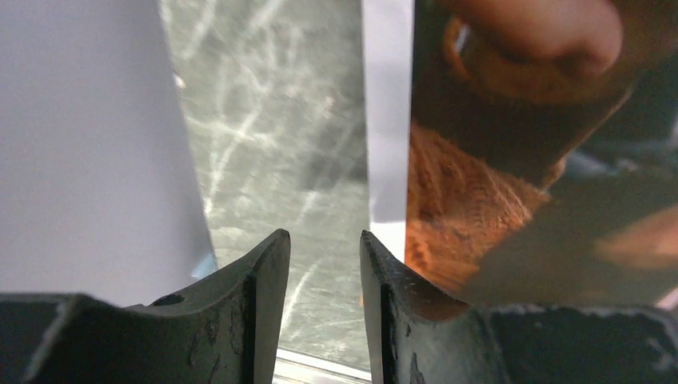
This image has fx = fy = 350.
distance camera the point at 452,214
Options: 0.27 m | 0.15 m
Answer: 0.15 m
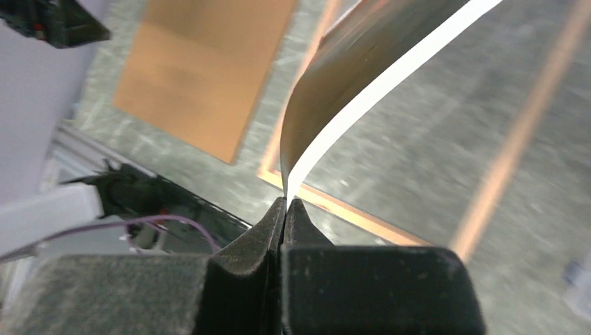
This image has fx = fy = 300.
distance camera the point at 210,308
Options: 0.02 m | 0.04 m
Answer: 0.04 m
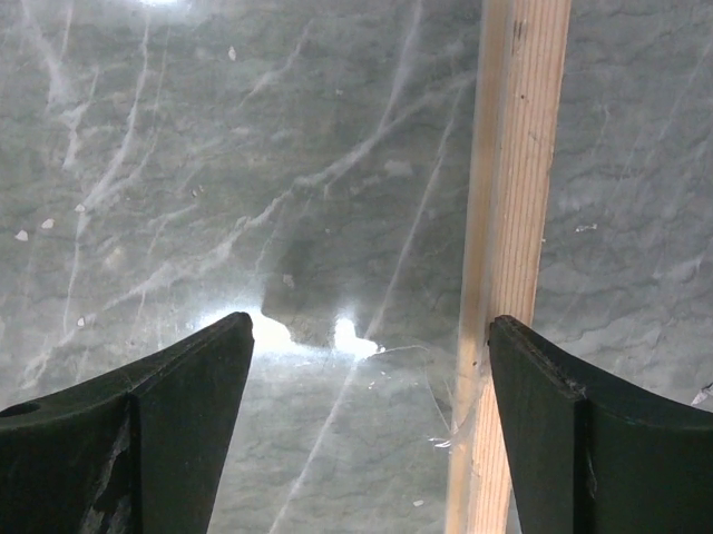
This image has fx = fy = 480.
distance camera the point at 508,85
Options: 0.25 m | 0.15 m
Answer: 0.15 m
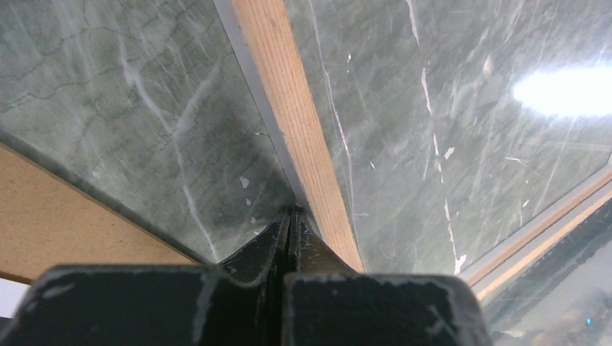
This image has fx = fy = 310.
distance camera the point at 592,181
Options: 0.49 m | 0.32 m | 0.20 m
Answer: 0.32 m
